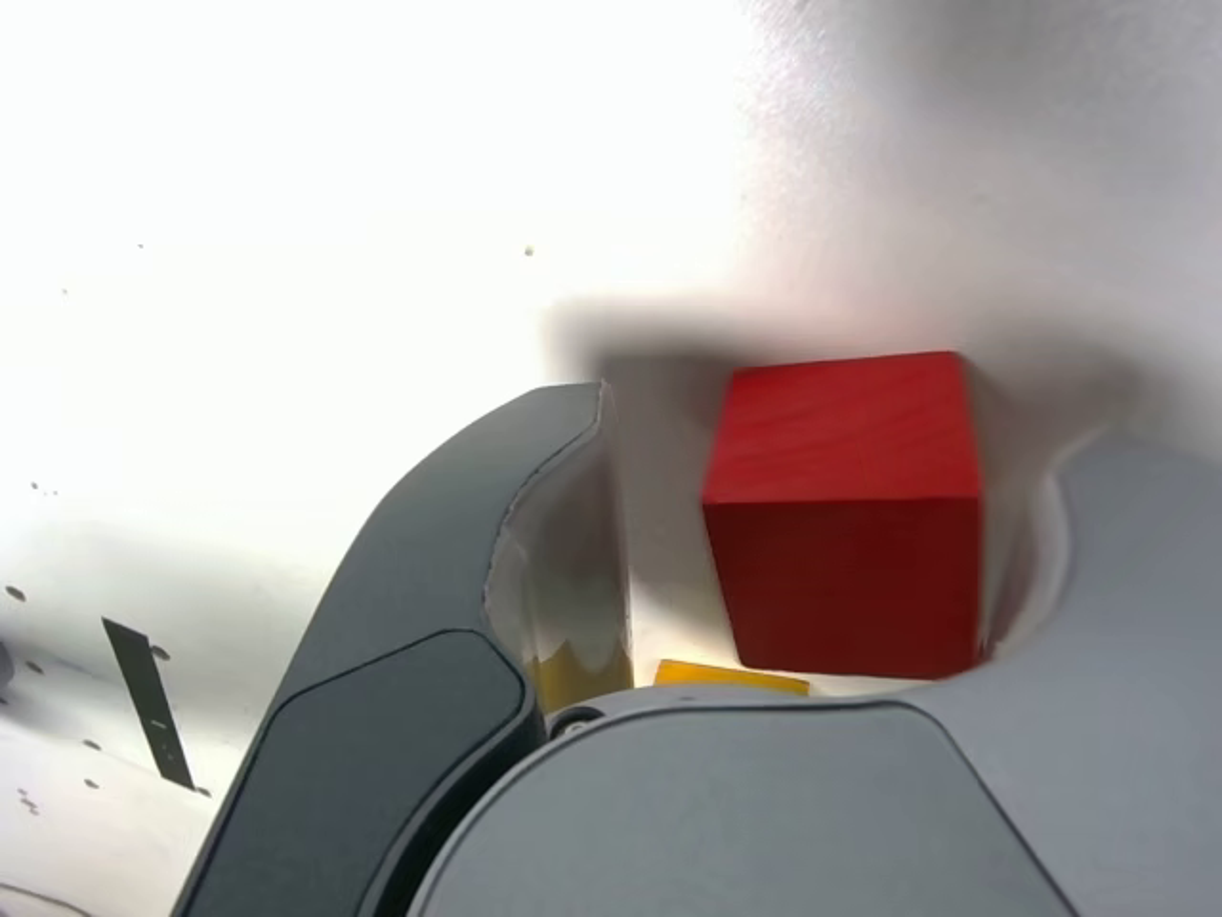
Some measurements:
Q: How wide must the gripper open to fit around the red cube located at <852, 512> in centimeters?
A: 3.9 centimeters
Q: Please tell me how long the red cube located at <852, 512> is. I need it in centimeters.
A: 5.5 centimeters
